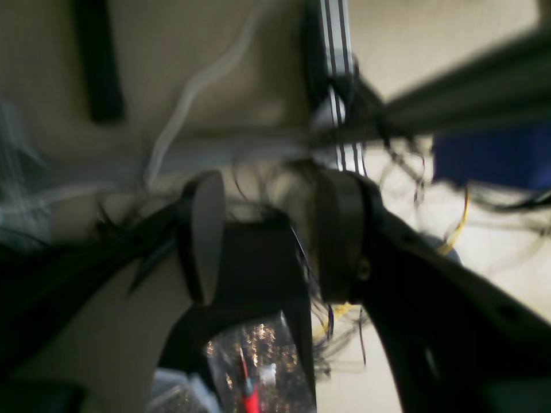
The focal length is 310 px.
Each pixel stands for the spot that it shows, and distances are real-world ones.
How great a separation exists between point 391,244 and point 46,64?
0.286m

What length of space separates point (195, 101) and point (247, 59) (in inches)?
2.01

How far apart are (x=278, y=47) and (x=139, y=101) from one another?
0.115 metres

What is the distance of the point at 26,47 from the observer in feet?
0.778

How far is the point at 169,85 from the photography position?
0.792ft

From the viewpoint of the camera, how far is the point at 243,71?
0.785 ft

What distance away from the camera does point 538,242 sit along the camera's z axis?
29.1 cm

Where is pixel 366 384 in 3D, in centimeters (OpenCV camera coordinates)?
(9.5, 18.6, 32.1)

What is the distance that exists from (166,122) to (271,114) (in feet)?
0.271

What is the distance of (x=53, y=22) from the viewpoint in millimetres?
233

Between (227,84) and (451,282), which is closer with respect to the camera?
(451,282)

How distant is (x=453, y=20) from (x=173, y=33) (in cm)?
21.7

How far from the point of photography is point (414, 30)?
243 millimetres

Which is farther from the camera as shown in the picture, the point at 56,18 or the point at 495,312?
the point at 56,18

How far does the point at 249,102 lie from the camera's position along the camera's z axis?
243 millimetres

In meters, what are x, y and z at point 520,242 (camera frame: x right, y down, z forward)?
(0.233, 0.035, 0.292)

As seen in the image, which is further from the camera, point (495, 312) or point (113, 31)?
point (113, 31)

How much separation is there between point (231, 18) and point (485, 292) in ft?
0.802

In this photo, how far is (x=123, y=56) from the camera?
238mm

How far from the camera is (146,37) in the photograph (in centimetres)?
23.5

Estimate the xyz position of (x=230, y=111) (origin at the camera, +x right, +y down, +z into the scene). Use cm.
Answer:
(-3.5, -7.4, 24.4)
